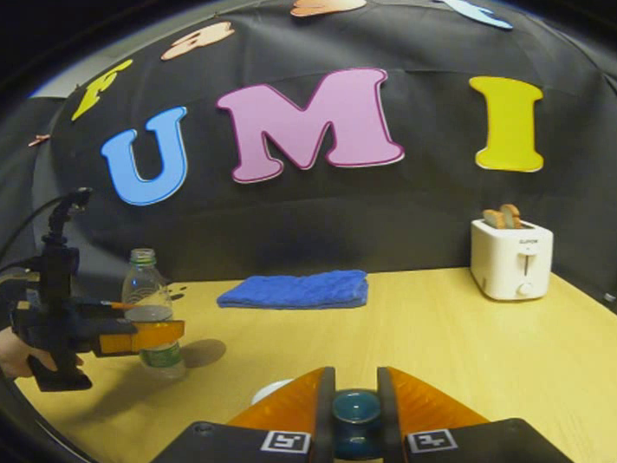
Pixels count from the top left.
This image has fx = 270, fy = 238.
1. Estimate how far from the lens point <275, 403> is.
0.087 meters
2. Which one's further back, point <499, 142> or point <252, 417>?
point <499, 142>
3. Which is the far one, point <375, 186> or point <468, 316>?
point <375, 186>
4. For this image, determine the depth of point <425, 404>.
0.076 meters
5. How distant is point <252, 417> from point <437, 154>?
0.538 meters
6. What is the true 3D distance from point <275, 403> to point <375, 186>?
0.497 meters
